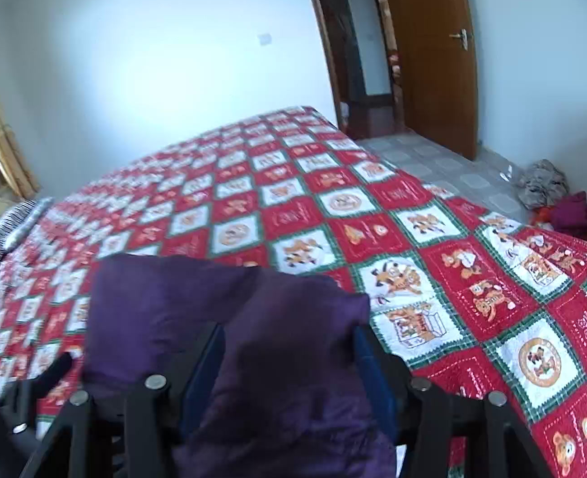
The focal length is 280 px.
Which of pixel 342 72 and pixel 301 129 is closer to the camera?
pixel 301 129

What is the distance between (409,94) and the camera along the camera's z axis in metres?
2.208

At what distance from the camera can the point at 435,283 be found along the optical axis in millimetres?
281

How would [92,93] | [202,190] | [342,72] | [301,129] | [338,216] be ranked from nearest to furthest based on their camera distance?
[338,216] < [202,190] < [301,129] < [92,93] < [342,72]

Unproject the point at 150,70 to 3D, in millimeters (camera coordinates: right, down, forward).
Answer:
(-1056, -1292, 1600)

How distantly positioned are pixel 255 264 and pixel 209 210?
0.216 meters

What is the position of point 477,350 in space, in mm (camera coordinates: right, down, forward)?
(174, 100, 202)

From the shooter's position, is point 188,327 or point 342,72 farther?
point 342,72

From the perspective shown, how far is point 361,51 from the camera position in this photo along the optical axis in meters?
3.198

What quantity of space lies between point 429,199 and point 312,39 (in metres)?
2.024

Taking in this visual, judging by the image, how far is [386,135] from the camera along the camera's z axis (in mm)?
2440

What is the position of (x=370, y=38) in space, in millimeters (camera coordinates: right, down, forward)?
(1114, -2890, 3102)

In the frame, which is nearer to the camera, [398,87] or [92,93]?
[92,93]

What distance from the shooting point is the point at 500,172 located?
148.1cm

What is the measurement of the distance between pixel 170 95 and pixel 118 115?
0.461 metres

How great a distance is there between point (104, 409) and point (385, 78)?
447.1cm

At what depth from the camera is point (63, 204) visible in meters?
1.071

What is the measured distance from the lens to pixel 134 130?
1808 mm

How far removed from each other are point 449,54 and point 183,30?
1940 millimetres

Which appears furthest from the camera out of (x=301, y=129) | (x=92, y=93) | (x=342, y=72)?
(x=342, y=72)

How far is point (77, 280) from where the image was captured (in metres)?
0.448

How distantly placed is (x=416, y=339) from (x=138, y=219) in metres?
0.625

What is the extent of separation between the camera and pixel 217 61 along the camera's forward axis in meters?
1.717
